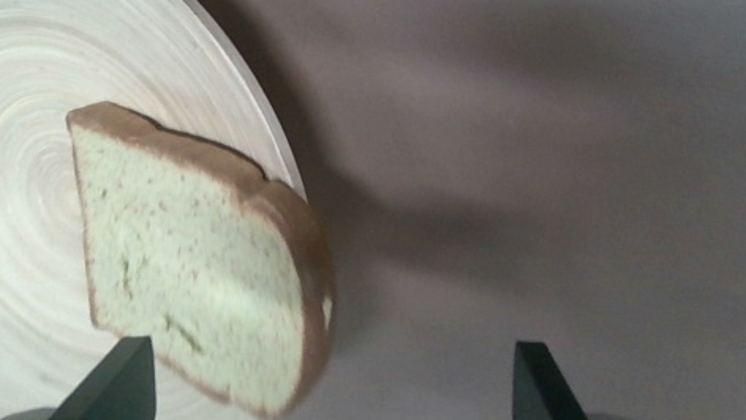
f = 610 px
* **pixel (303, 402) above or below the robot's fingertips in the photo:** below
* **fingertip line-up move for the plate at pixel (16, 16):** 6.1 in to the left, 3.9 in up
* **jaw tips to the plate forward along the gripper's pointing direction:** 5.1 in
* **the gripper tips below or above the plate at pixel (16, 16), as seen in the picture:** below
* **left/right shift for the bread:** 2.4 in to the left
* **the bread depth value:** 10.1 in
